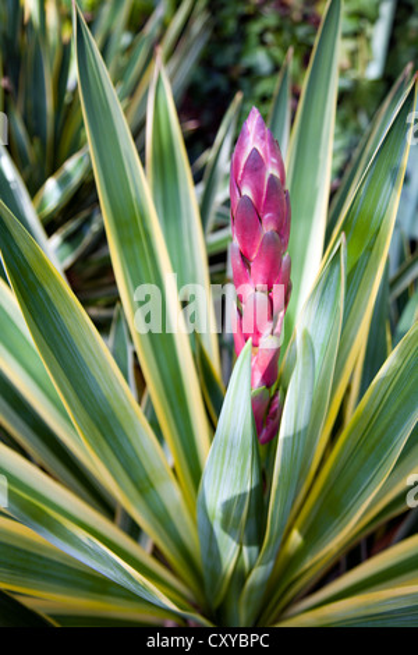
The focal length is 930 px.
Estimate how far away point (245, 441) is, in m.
0.578
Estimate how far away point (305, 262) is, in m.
0.733
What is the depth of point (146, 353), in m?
0.694
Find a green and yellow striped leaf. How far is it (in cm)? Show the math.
Pixel: (141, 266)
Edge pixels: (78, 11), (191, 505)
Size in pixels = √((191 − 78)² + (505 − 11)²) = 507 px
Physical size ≈ 38.0 cm
Depth = focal length × physical size / size in pixels = 930 × 38.0 / 507 = 69.7 cm
